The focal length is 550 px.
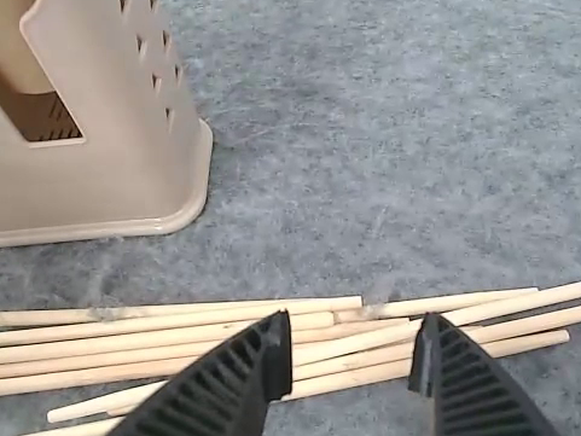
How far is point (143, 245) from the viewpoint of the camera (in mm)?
227

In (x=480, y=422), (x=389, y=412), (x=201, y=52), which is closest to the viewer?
(x=480, y=422)

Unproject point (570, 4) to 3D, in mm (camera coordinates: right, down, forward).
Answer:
(136, -104, 262)

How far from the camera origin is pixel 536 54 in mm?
247

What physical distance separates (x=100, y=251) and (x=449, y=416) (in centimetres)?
17.4

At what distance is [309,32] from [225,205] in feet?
0.360

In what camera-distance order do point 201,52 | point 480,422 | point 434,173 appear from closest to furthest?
point 480,422 < point 434,173 < point 201,52

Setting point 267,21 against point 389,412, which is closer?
point 389,412

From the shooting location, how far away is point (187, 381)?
0.102 meters

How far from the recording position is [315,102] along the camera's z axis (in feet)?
0.833

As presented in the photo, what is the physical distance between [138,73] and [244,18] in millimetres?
123

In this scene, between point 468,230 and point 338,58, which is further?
point 338,58

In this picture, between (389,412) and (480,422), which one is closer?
(480,422)

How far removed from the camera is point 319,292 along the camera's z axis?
202mm

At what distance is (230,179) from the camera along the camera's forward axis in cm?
23.8

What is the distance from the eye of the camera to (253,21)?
29.3cm

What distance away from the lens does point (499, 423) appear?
0.290 feet

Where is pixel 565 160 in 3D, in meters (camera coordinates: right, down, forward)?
(0.110, -0.023, 0.215)

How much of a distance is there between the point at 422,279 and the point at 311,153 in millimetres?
75

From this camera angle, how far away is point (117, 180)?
0.697 feet

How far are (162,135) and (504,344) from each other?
14.3 centimetres

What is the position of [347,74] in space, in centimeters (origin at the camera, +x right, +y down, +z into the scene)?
(2.7, -6.9, 26.1)

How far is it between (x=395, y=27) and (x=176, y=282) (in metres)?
0.164
